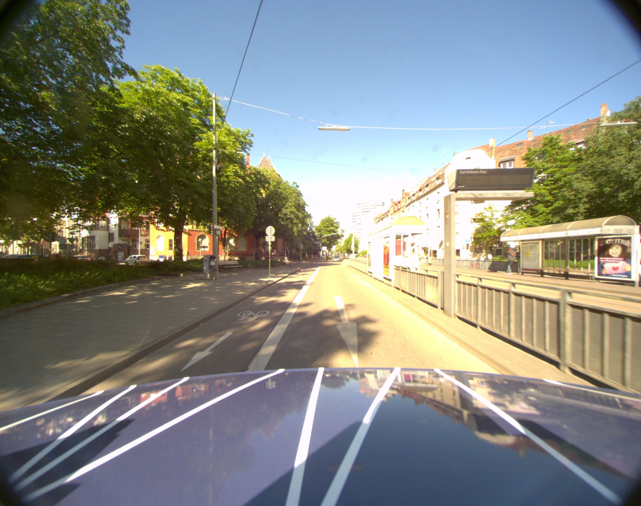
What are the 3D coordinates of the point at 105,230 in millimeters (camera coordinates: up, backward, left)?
(4957, -45152, 43324)

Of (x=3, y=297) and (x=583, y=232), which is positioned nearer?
(x=3, y=297)

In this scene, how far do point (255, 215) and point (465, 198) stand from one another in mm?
18386

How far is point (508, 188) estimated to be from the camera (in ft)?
15.2

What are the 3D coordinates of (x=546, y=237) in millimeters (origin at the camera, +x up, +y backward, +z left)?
(930, -11288, -11288)

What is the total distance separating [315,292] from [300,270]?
14.4 metres

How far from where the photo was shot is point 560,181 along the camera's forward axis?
857 inches

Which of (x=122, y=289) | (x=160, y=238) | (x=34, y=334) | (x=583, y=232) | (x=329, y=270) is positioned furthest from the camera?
(x=160, y=238)

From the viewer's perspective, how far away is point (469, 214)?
133 ft

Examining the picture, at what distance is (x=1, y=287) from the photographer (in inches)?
228

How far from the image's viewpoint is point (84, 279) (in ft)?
25.1

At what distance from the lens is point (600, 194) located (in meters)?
17.5

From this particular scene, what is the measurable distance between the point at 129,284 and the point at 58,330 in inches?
237

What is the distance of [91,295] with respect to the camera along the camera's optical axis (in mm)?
7328

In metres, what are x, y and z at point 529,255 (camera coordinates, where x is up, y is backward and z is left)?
(0.02, -13.62, -12.57)

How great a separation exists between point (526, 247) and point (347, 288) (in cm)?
1212

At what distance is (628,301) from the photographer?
7.65m

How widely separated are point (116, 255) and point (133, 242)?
3.87 meters

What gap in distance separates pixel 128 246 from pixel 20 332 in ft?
176

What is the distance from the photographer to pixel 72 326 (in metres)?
4.68

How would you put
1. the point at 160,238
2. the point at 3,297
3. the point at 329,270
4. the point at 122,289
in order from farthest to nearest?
the point at 160,238
the point at 329,270
the point at 122,289
the point at 3,297

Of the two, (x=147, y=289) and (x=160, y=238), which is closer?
(x=147, y=289)

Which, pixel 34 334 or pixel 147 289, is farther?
pixel 147 289
